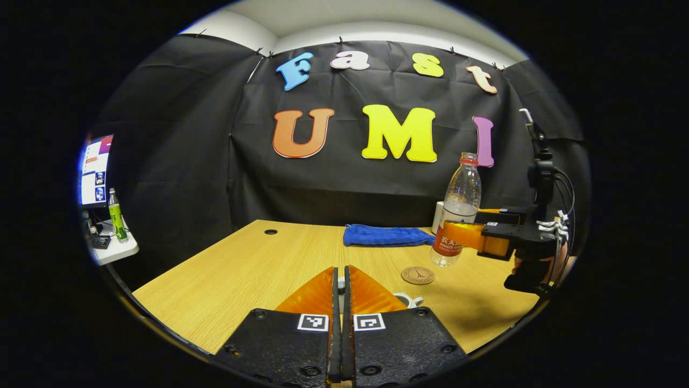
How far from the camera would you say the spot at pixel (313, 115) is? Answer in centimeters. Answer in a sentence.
The spot at pixel (313, 115) sits 75.6 centimeters from the camera.

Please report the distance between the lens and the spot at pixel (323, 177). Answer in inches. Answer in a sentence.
The spot at pixel (323, 177) sits 29.2 inches from the camera.

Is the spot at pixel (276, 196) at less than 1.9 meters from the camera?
Yep.

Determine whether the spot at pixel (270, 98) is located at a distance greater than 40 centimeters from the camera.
Yep.

